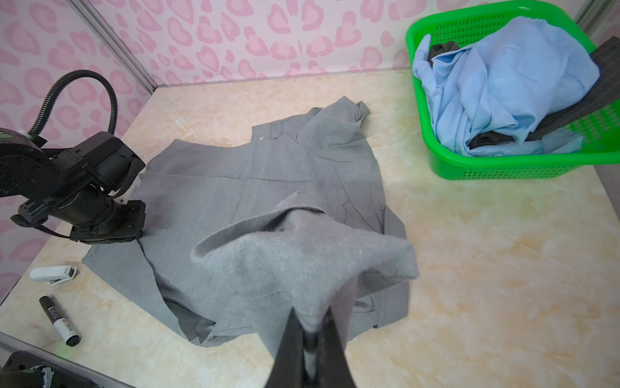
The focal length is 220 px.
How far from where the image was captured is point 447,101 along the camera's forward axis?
33.5 cm

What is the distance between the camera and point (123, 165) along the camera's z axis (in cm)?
33.0

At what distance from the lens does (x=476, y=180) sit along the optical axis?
38.1cm

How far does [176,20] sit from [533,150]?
2.822 ft

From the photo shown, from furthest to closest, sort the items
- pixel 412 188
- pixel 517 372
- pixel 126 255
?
pixel 126 255 → pixel 412 188 → pixel 517 372

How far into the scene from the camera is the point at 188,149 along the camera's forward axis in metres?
0.563

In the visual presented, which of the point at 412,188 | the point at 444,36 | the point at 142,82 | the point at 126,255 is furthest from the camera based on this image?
the point at 142,82

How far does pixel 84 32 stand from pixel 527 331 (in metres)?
1.165

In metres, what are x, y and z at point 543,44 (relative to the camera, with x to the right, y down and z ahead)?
(0.307, -0.185, 0.283)

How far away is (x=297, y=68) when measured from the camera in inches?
25.51

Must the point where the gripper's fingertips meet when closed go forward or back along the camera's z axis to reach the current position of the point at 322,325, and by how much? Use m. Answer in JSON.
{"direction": "back", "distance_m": 0.017}

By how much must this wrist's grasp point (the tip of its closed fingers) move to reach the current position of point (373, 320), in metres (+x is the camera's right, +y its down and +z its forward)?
(0.093, 0.114, 0.211)

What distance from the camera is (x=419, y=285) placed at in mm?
326

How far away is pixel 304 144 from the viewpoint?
0.483 m

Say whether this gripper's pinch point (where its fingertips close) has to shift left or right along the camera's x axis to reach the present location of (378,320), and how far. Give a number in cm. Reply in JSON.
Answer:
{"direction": "right", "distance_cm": 10.0}

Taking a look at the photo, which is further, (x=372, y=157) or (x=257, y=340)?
(x=372, y=157)

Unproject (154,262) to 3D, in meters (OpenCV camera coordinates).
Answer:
(-0.294, 0.119, 0.414)

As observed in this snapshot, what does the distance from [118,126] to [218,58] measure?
1.346 feet

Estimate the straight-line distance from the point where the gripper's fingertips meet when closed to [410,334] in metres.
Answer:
0.283

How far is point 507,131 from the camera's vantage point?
299 millimetres

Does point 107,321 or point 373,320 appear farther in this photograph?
point 107,321

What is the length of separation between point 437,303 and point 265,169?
381mm

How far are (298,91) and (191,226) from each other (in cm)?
42.1

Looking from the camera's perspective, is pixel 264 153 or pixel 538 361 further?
pixel 264 153

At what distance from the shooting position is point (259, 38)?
601mm

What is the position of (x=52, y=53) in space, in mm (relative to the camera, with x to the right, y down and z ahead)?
(-677, -351, 574)

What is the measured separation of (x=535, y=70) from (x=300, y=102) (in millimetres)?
438
